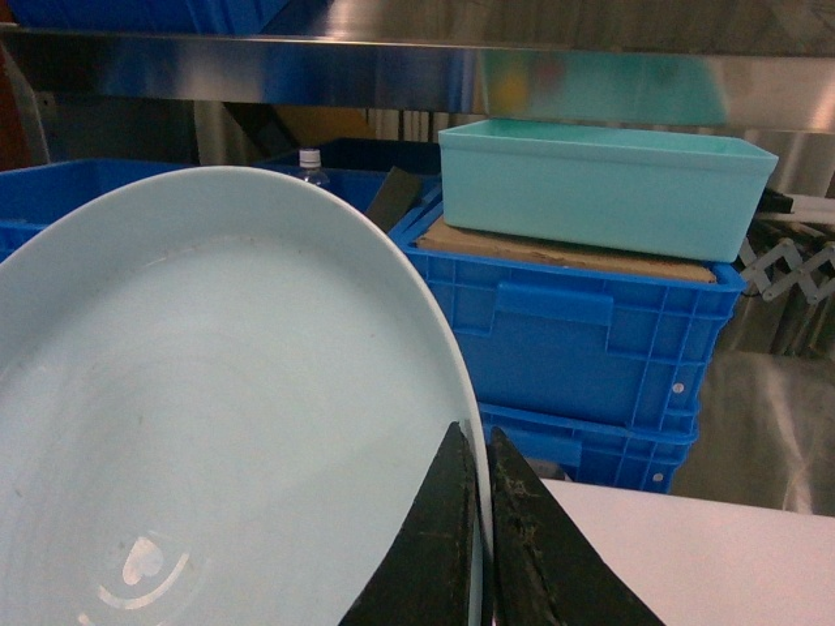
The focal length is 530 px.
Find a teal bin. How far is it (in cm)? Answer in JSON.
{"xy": [671, 194], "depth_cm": 49.0}
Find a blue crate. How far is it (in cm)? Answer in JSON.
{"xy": [604, 455], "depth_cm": 53.4}
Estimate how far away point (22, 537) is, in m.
0.127
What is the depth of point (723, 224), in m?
0.486
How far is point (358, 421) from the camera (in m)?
0.117
